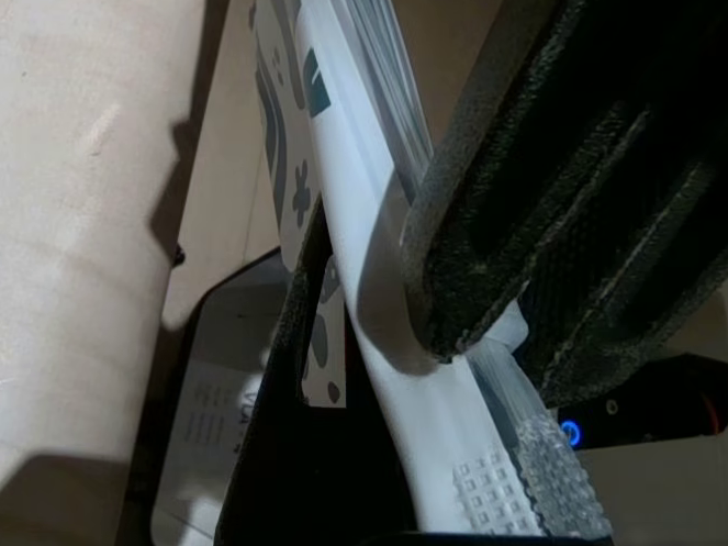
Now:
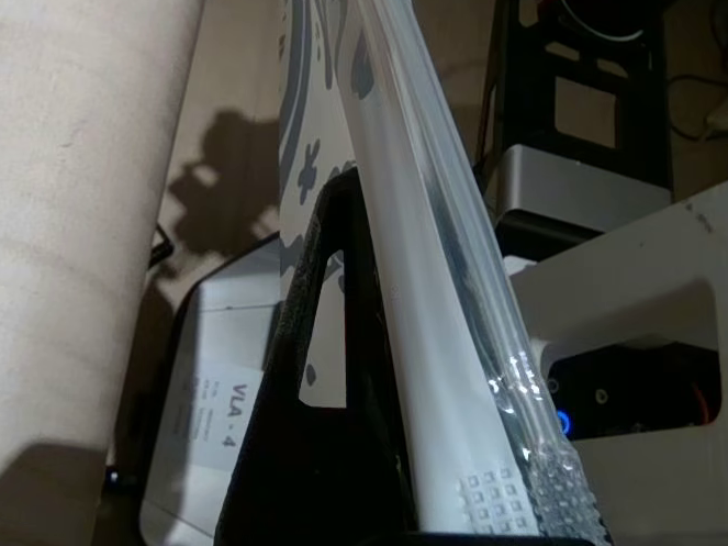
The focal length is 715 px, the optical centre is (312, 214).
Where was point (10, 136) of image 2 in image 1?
[43, 145]
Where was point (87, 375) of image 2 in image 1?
[114, 376]
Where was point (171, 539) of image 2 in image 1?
out of view
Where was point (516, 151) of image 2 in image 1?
hidden
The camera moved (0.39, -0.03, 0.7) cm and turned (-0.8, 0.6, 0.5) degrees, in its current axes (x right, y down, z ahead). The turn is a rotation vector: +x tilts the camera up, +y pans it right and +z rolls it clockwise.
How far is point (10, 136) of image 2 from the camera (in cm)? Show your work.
Same point in image 1: (43, 145)
Lens distortion: small
Corrected for the turn = (43, 145) rotated by (0.8, -0.6, -0.5) degrees = (33, 137)
Parallax in x = 33 - 10 = 23 px
Pixels from centre = 33 - 312 = -279 px
Depth = (focal length × move right - pixels from centre × move ahead) / parallax = (715 × 0.39 - (-279) × 0.7) / 23 = (278.85 - (-195.3)) / 23 = 474.15 / 23 = 20.6 cm
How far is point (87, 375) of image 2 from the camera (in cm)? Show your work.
Same point in image 1: (114, 376)
Lens distortion: small
Corrected for the turn = (114, 376) rotated by (0.8, -0.6, -0.5) degrees = (108, 368)
Parallax in x = 108 - 87 = 21 px
Pixels from centre = 108 - 312 = -204 px
Depth = (focal length × move right - pixels from centre × move ahead) / parallax = (715 × 0.39 - (-204) × 0.7) / 21 = (278.85 - (-142.8)) / 21 = 421.65 / 21 = 20.1 cm
